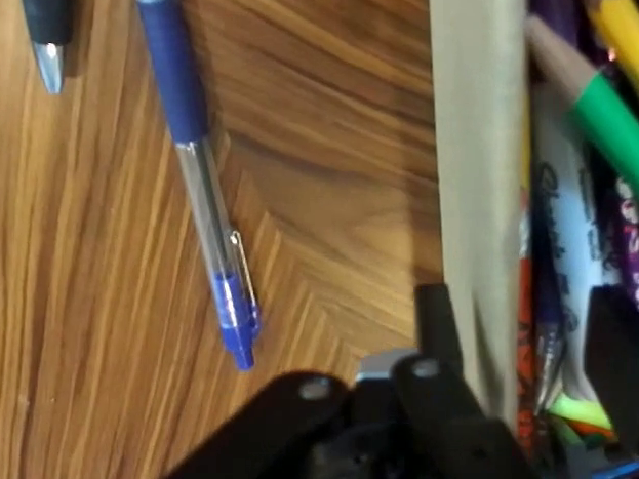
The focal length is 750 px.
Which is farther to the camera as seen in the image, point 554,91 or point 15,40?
point 15,40

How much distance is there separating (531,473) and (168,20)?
0.155 metres

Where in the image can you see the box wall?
[477,138]

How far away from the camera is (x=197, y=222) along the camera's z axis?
0.234 meters

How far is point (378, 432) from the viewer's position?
117 millimetres

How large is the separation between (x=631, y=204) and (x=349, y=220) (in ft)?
0.319

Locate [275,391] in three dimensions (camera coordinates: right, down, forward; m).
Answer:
(-0.007, 0.024, 0.119)

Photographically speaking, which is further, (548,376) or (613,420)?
(548,376)

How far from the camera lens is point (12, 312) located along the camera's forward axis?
0.264 m

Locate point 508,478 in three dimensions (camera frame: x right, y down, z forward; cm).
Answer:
(2.3, 2.9, 8.9)

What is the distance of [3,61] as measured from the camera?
219mm

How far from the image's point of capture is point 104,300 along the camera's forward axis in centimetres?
26.0

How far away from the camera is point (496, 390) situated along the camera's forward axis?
0.151m

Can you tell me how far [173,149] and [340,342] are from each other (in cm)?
8.8

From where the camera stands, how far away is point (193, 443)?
0.293 m

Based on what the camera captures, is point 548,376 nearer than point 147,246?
Yes

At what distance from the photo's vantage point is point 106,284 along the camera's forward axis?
10.10 inches

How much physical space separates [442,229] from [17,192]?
0.130m
